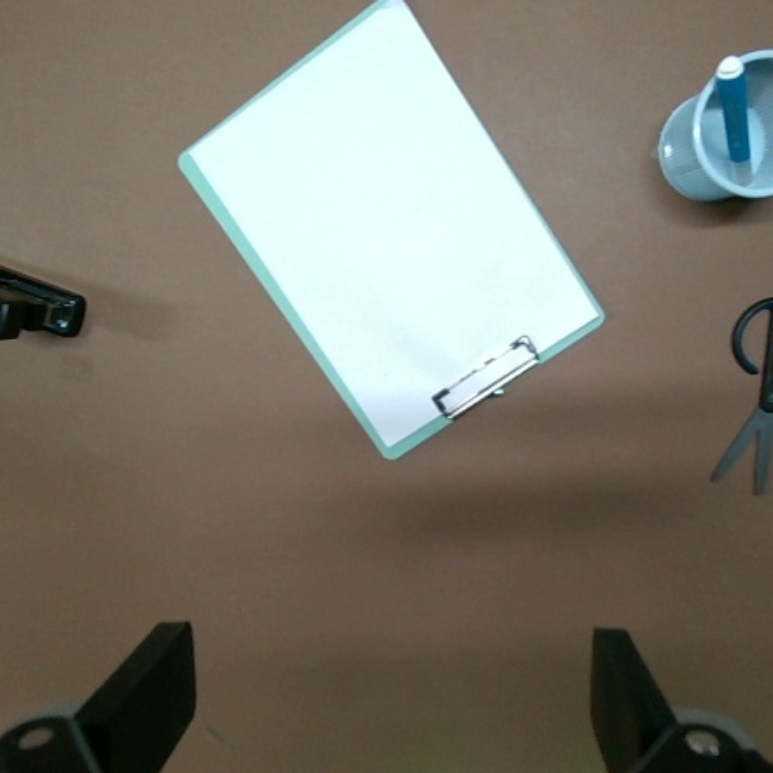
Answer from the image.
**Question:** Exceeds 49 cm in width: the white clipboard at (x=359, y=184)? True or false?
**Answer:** False

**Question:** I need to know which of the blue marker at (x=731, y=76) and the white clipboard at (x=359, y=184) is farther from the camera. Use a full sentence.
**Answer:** In terms of distance to the camera, between the blue marker at (x=731, y=76) and the white clipboard at (x=359, y=184) the larger belongs to the white clipboard.

